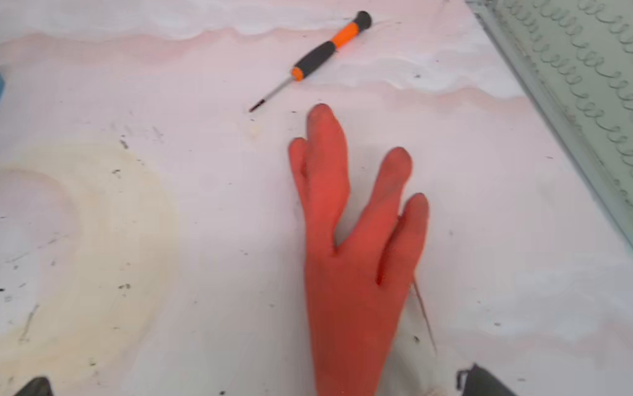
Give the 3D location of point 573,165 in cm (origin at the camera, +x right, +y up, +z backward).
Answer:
(17.3, 2.3, -31.8)

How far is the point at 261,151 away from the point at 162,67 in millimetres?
110

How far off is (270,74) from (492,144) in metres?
0.169

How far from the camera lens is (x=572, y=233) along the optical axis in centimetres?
28.7

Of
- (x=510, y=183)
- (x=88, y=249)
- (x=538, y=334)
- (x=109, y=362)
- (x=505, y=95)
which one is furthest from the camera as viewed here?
(x=505, y=95)

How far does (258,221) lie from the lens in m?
0.253

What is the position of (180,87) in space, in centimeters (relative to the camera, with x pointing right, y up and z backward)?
(-10.5, 7.9, -30.2)

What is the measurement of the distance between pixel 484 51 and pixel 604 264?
0.598 feet

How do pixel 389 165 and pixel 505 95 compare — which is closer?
pixel 389 165

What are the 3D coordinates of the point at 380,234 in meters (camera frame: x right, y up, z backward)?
(0.030, -0.016, -0.222)

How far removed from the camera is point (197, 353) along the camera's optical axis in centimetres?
20.9

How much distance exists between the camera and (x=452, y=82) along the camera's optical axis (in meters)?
0.348

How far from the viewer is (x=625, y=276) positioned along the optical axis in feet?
0.908

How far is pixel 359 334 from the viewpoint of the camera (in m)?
0.200

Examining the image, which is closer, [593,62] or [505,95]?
[505,95]

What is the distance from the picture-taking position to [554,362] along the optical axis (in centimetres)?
24.2

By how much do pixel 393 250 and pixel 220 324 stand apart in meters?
0.096

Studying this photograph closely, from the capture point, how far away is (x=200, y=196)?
0.840 feet

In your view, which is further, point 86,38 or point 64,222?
point 86,38

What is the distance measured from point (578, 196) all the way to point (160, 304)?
10.71 inches

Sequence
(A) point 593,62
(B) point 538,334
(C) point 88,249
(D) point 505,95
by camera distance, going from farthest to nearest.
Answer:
(A) point 593,62
(D) point 505,95
(B) point 538,334
(C) point 88,249

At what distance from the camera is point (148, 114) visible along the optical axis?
0.930ft

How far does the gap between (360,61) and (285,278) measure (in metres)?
0.191
